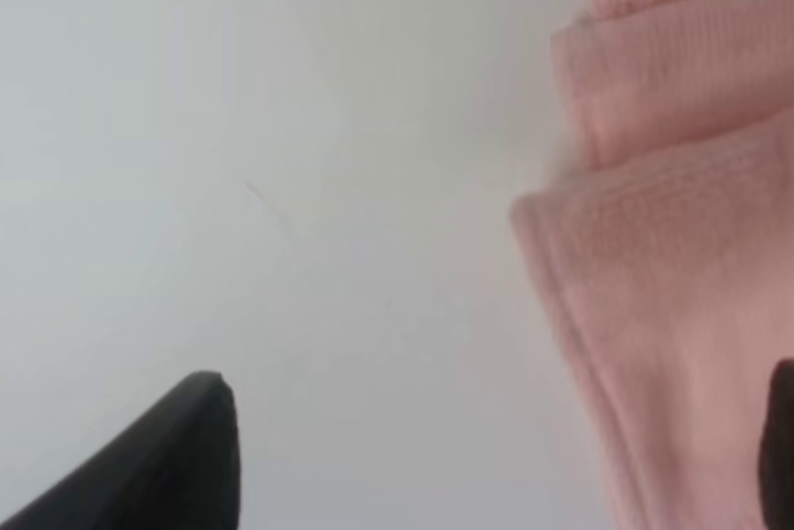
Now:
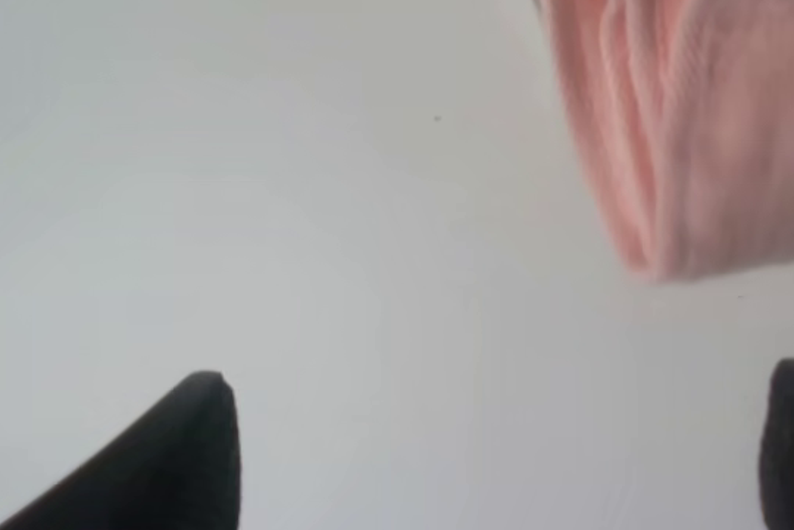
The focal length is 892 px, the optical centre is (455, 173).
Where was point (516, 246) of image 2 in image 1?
[386, 115]
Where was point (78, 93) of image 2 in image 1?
out of view
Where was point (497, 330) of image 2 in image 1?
[341, 270]
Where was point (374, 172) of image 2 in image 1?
out of view
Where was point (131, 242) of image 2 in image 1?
out of view
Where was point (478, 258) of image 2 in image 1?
[307, 132]
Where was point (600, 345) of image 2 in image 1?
[537, 310]
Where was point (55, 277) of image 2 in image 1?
out of view
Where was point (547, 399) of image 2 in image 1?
[429, 394]
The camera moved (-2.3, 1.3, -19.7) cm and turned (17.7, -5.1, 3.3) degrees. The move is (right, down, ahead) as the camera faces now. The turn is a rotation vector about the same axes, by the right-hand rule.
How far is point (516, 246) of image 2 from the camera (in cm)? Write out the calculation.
Match in image 1: (386, 115)
Lens distortion: small
Without the rotation = (386, 115) rotated by (-17.7, 5.1, -3.3) degrees = (470, 397)
Disparity in y = 397 - 246 = 151 px
Pixels from centre = 397 - 173 = 224 px
Depth = (focal length * move down - pixels from centre * move ahead) / disparity = (892 * 1.3 - 224 * (-19.7)) / 151 = (1159.6 - (-4412.8)) / 151 = 5572.4 / 151 = 36.9 cm
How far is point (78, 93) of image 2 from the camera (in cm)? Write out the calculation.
Match in image 1: out of view, so can't triangulate
Depth by eye: about 40.1 cm
